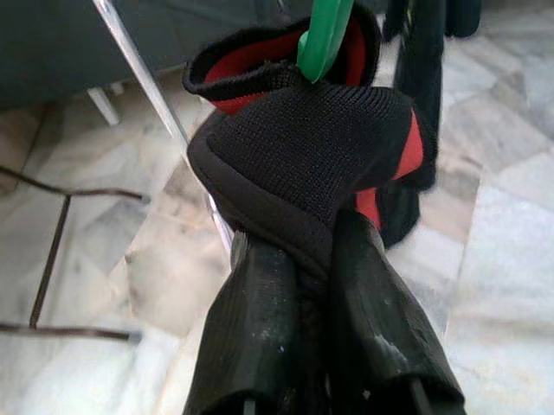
I'm trying to figure out if the spot at 521,362 or the spot at 340,116 is closer to the camera. Which? Answer in a sentence.
Pretty sure it's the spot at 340,116.

Is it the case that the spot at 490,156 is closer to the camera than the spot at 491,312?
no

From the camera's viewpoint, is the spot at 335,52 closer in than the spot at 31,358?
yes

